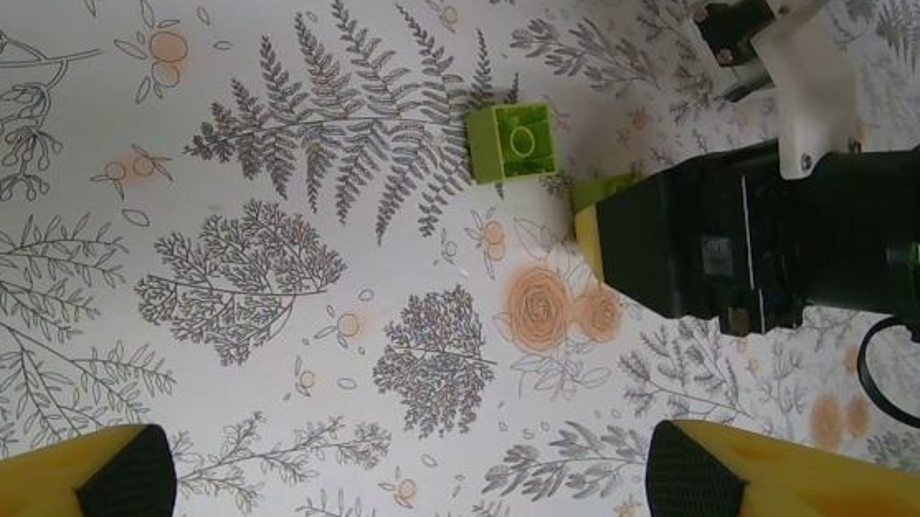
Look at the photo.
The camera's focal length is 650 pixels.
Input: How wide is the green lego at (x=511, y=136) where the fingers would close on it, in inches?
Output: About 1.5 in across.
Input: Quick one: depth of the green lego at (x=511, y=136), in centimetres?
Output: Roughly 27.3 cm from the viewpoint.
